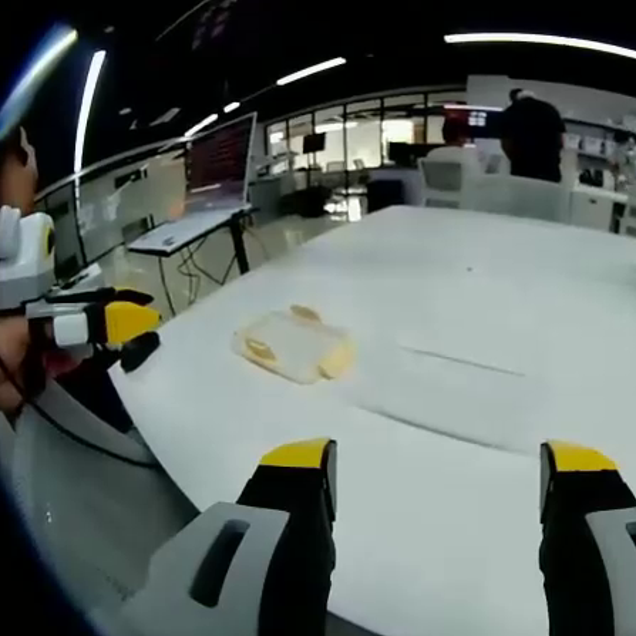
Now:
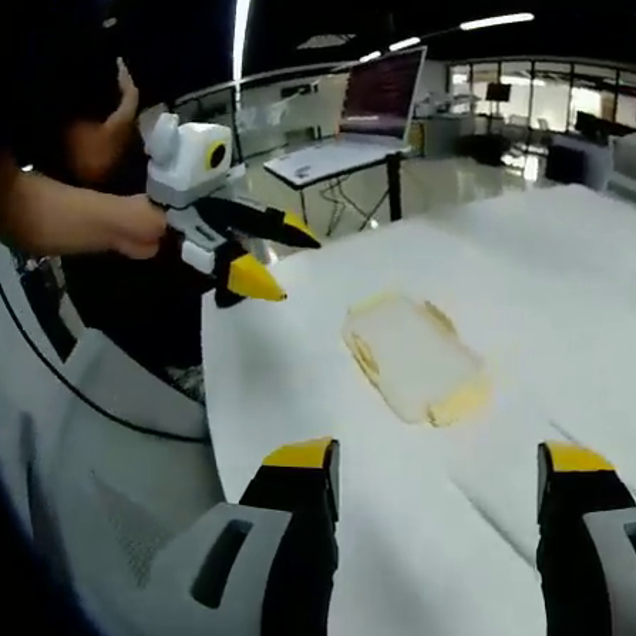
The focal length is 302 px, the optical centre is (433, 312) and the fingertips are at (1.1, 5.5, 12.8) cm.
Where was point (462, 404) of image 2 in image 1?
[342, 360]
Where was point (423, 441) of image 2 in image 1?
[324, 390]
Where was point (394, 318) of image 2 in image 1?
[275, 326]
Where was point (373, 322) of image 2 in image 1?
[261, 332]
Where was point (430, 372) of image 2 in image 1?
[311, 350]
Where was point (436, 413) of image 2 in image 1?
[325, 369]
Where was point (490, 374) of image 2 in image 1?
[355, 338]
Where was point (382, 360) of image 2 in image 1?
[272, 355]
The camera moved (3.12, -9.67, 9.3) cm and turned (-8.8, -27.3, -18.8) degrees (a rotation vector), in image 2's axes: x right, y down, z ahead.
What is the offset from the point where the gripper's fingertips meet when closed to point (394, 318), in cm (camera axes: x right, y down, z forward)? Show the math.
Match in image 1: (275, 326)
Lens distortion: large, but it mostly cancels out here
Without the rotation = (275, 326) rotated by (8.8, 27.3, 18.8) degrees = (439, 256)
Shift in y = 256 − 318 = -62 px
Pixels from centre = 256 − 312 = -56 px
Depth = (focal length × move down − pixels from centre × move ahead) ÷ shift = (302 × (-9.67) − (-56) × 9.3) ÷ (-62) = (-2920.34 − (-520.8)) ÷ (-62) = -2399.54 ÷ (-62) = 38.7 cm
Right of the camera = (x − centre x) × depth ÷ focal length = (394 − 433) × 38.7 ÷ 302 = -5.0 cm
Down from the camera = (y − centre y) × depth ÷ focal length = (318 − 312) × 38.7 ÷ 302 = 0.8 cm
From the fingertips = (right, down, depth) − fingertips = (-5.0, 0.8, 38.7) − (1.1, 5.5, 12.8) = (-6.1, -4.7, 25.9) cm
Is that point where the fingertips would close? no
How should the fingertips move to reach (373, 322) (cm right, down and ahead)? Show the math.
Match in image 1: (261, 332)
Lens distortion: large, but it mostly cancels out here
Without the rotation = (261, 332) rotated by (8.8, 27.3, 18.8) degrees = (427, 258)
Shift in y = 258 − 322 = -64 px
Pixels from centre = 258 − 312 = -54 px
Depth = (focal length × move down − pixels from centre × move ahead) ÷ shift = (302 × (-9.67) − (-54) × 9.3) ÷ (-64) = (-2920.34 − (-502.2)) ÷ (-64) = -2418.14 ÷ (-64) = 37.8 cm
Right of the camera = (x − centre x) × depth ÷ focal length = (373 − 433) × 37.8 ÷ 302 = -7.5 cm
Down from the camera = (y − centre y) × depth ÷ focal length = (322 − 312) × 37.8 ÷ 302 = 1.3 cm
From the fingertips = (right, down, depth) − fingertips = (-7.5, 1.3, 37.8) − (1.1, 5.5, 12.8) = (-8.6, -4.2, 25.0) cm
Is that point where the fingertips would close? no
